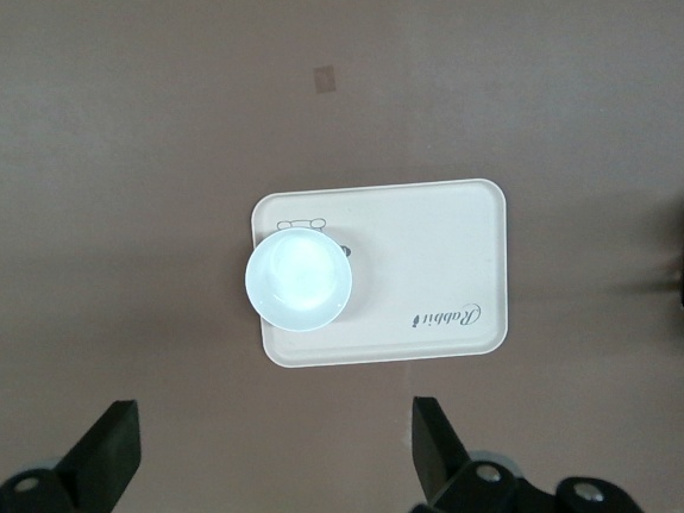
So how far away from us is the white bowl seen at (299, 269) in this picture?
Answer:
about 552 mm
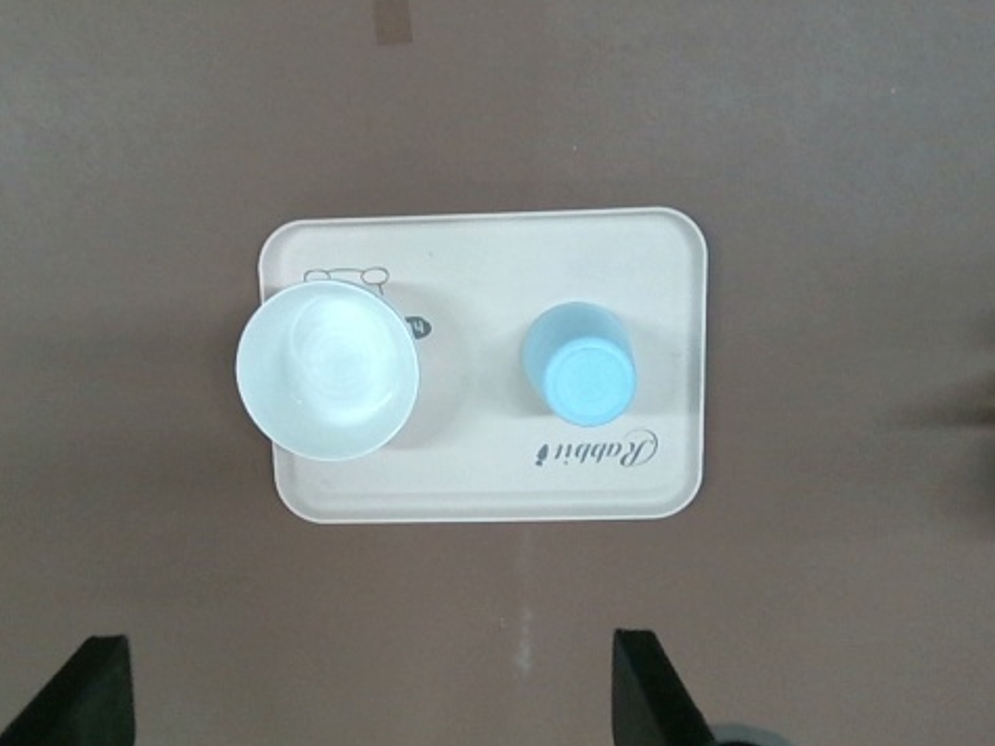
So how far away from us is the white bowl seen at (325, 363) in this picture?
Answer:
about 562 mm
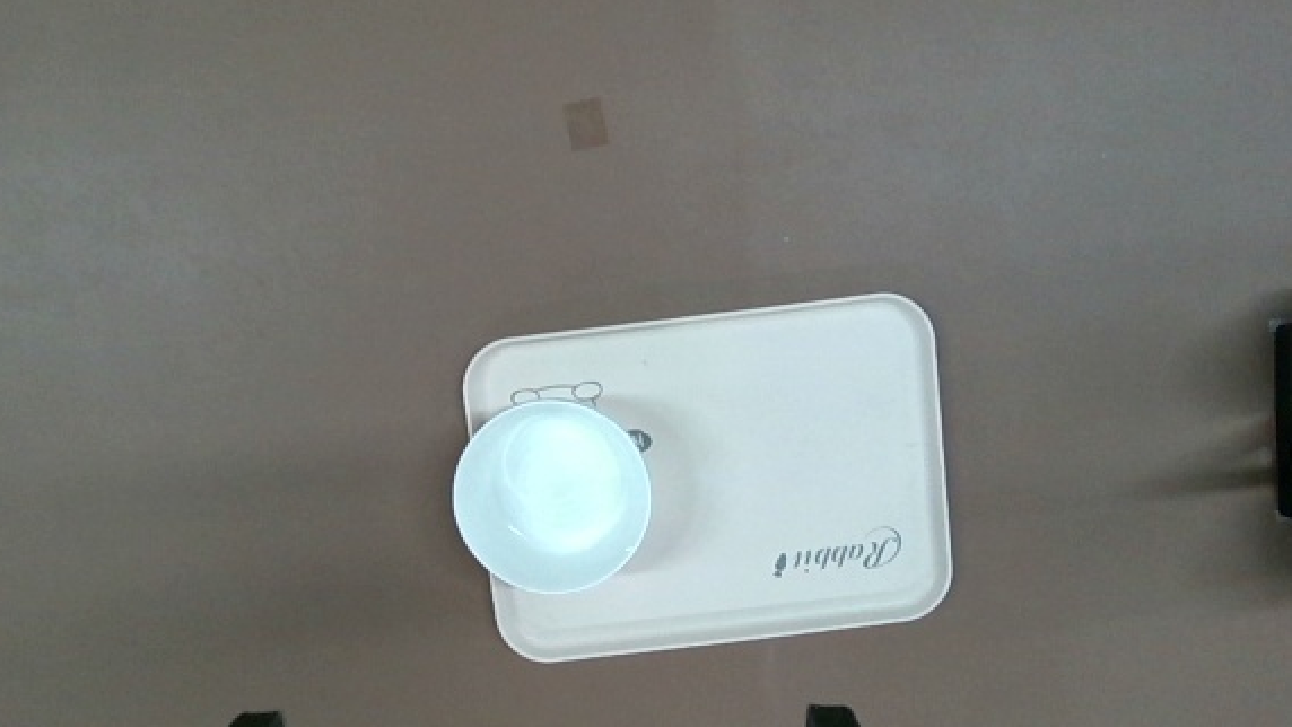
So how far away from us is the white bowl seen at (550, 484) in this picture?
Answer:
about 563 mm
